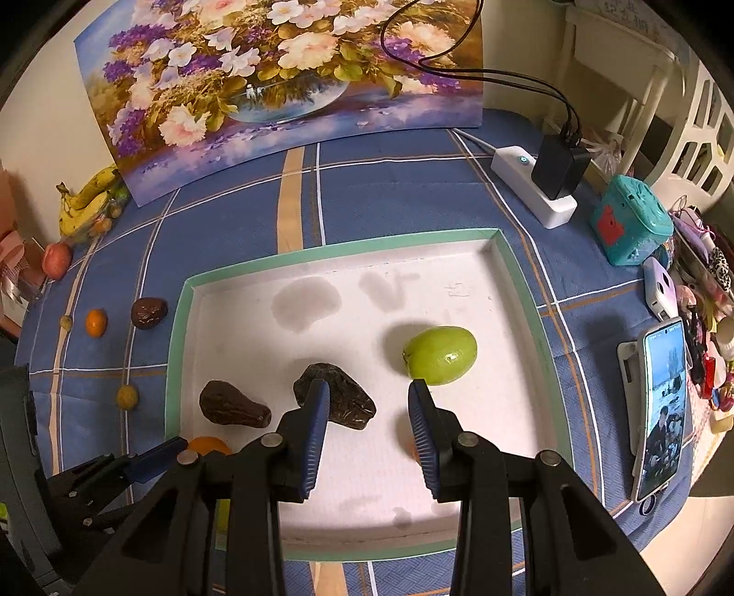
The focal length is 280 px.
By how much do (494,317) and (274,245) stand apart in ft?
0.699

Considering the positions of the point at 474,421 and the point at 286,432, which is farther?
the point at 474,421

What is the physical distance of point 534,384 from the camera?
185 mm

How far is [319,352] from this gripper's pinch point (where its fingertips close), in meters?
0.092

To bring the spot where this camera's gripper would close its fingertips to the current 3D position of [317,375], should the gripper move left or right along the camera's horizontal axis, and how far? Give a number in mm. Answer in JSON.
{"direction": "left", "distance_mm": 32}

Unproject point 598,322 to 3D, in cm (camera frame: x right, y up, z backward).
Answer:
(22.3, -0.7, -20.1)

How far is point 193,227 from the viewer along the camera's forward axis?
29.3 cm

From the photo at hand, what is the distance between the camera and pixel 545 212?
0.796 ft

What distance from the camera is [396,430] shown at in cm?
18.4

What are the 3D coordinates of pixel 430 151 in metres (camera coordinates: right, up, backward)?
(0.084, 0.211, -0.314)

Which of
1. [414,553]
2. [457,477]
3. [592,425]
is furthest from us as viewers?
[592,425]

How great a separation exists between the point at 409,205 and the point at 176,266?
270mm

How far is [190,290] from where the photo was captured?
226mm

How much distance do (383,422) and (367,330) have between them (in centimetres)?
7.1

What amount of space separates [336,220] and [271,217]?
7.4cm

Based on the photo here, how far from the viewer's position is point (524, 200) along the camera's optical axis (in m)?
0.266

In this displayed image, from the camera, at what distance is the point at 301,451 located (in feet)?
0.243

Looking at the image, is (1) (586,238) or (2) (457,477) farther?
(1) (586,238)

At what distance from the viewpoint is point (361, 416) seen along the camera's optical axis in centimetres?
17.4

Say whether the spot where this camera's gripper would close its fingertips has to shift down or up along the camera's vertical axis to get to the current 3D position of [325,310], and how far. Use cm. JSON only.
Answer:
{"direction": "up", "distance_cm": 4.0}

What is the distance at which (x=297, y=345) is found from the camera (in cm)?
21.7

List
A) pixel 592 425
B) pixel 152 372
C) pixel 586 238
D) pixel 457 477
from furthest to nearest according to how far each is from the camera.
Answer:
1. pixel 586 238
2. pixel 152 372
3. pixel 592 425
4. pixel 457 477

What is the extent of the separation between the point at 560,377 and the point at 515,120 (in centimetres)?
45.1

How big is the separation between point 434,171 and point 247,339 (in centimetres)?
27.3

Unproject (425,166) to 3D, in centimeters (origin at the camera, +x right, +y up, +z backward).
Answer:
(7.2, 17.8, -29.9)

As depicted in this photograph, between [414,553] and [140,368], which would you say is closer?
[414,553]

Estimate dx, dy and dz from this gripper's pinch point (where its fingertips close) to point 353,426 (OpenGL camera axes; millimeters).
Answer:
(-9, -37, -45)
